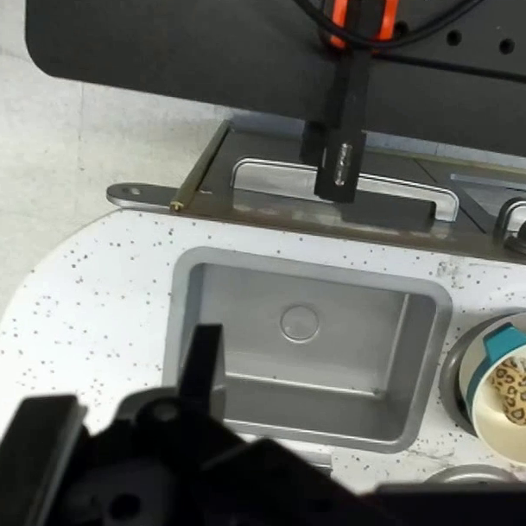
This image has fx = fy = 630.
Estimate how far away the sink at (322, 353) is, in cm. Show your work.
Physical size: about 26.3 cm
Endpoints: (167, 329), (436, 372)
Apparent size = sqrt((436 - 167)^2 + (372 - 329)^2) = 272 px
Depth = focal length * physical size / apparent size = 630 * 26.3 / 272 = 60.9 cm
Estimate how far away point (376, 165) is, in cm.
74.9
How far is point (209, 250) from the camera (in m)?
0.58
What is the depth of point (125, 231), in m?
0.58
